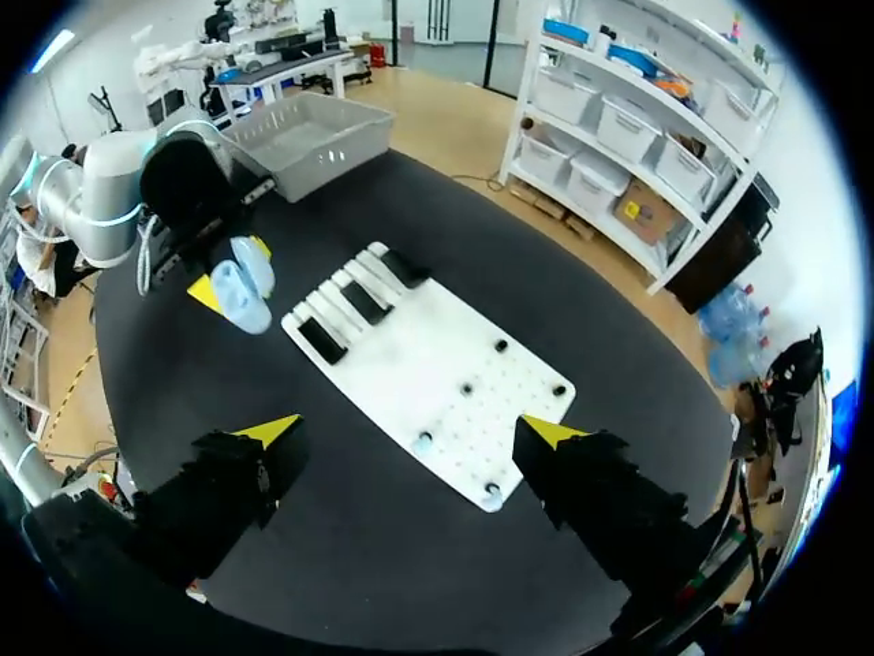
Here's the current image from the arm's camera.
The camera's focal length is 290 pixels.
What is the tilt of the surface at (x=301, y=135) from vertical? 87 deg
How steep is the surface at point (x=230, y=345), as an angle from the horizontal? 0 deg
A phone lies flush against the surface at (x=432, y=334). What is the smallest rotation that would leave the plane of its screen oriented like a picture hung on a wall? 89 deg
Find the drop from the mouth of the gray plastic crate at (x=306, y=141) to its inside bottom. 7.8 centimetres
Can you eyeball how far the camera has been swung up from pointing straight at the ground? 26 deg
